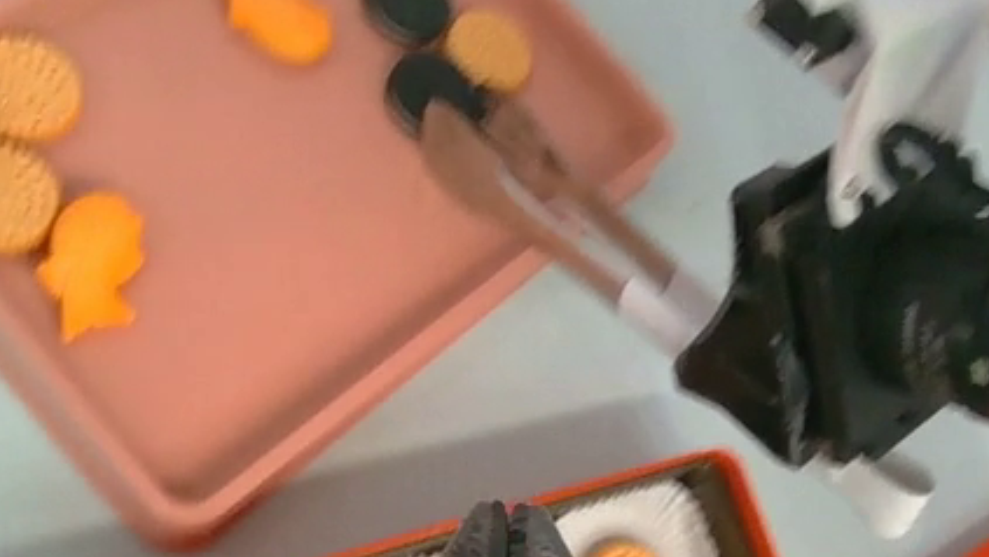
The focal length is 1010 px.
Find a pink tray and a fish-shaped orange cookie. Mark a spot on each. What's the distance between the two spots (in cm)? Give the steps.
Pink tray: at (319, 274), depth ≈ 46.4 cm
Fish-shaped orange cookie: at (90, 263), depth ≈ 40.2 cm
Gap in the image plane ≈ 8.0 cm
Depth gap = 46.4 − 40.2 = 6.2 cm
Total distance = √(gap in the image plane² + depth gap²) = √(8.0² + 6.2²) = 10.1 cm
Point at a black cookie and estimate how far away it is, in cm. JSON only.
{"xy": [407, 3], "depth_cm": 51.2}
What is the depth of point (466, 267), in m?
0.498
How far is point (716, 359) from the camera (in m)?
0.370
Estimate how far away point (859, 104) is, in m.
0.271
